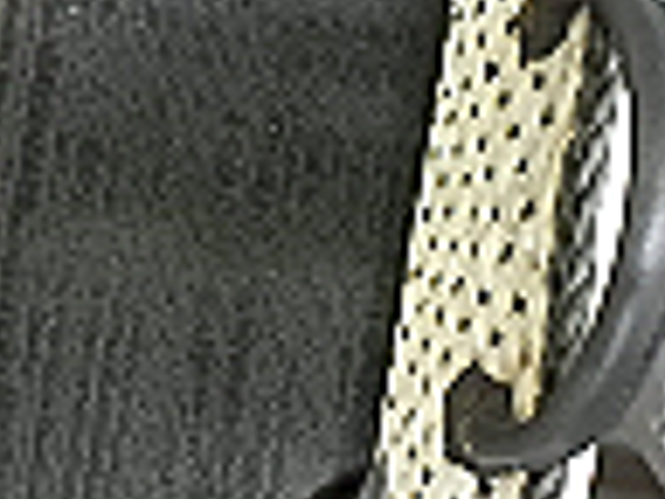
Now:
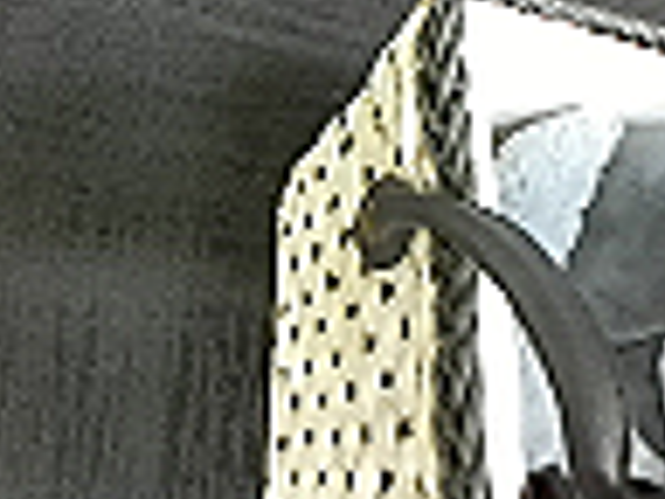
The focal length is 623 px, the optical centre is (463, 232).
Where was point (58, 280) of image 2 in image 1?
[201, 251]
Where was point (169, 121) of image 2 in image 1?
[357, 22]
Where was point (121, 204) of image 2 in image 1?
[288, 142]
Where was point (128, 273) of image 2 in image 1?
[294, 246]
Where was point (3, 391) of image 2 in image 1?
[124, 407]
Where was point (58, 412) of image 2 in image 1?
[196, 440]
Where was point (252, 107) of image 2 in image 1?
hidden
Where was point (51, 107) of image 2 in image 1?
out of view
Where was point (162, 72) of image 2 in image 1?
out of view
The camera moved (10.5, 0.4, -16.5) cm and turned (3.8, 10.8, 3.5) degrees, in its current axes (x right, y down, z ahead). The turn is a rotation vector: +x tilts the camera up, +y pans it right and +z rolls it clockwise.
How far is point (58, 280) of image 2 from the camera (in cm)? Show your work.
Same point in image 1: (201, 251)
Lens distortion: small
With the camera's turn undone = (201, 251) rotated by (-3.8, -10.8, -3.5) degrees = (50, 319)
Disparity in y = 319 - 280 = 39 px
Pixels from centre = 319 - 232 = 87 px
Depth = (focal length * move down - pixels from centre * move ahead) / disparity = (623 * 0.4 - 87 * (-16.5)) / 39 = (249.2 - (-1435.5)) / 39 = 1684.7 / 39 = 43.2 cm
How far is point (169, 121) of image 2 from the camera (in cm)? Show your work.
Same point in image 1: (357, 22)
Lens distortion: small
With the camera's turn undone = (357, 22) rotated by (-3.8, -10.8, -3.5) degrees = (222, 68)
Disparity in x = 222 - 169 = 53 px
Pixels from centre = 222 - 463 = -241 px
Depth = (focal length * move right - pixels from centre * move ahead) / disparity = (623 * 10.5 - (-241) * (-16.5)) / 53 = (6541.5 - 3976.5) / 53 = 2565 / 53 = 48.4 cm
